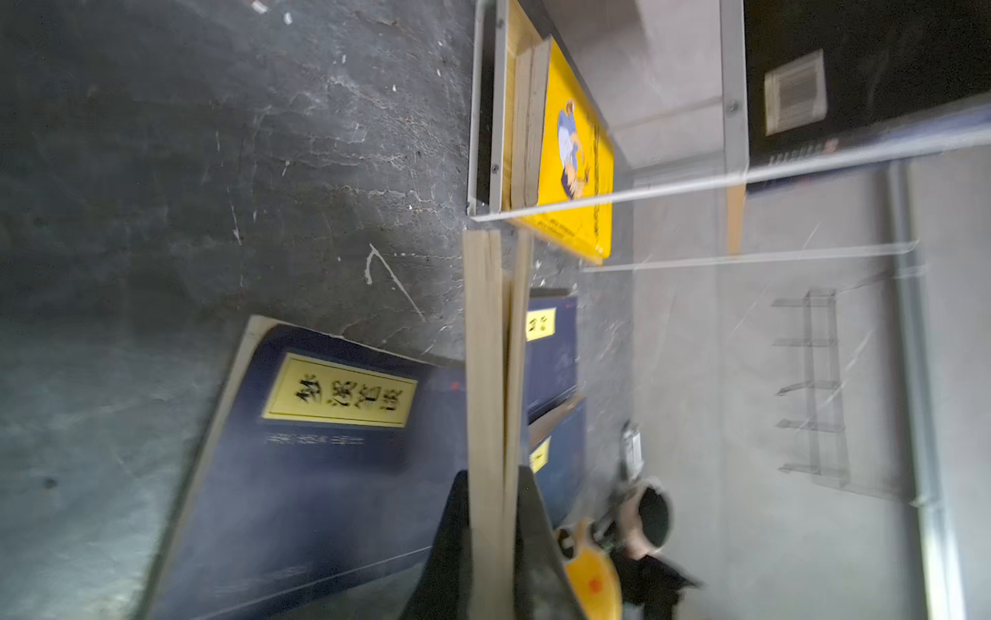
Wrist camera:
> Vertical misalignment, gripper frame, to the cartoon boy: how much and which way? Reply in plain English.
The gripper's vertical error to the cartoon boy, expressed in its own frame, is 5.6 centimeters up.
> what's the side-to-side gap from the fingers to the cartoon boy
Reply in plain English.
The side offset from the fingertips to the cartoon boy works out to 8.0 centimeters to the right.
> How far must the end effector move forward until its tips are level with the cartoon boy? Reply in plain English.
Measured along the approach axis, the fingertips are short of the cartoon boy by 31.5 centimeters.
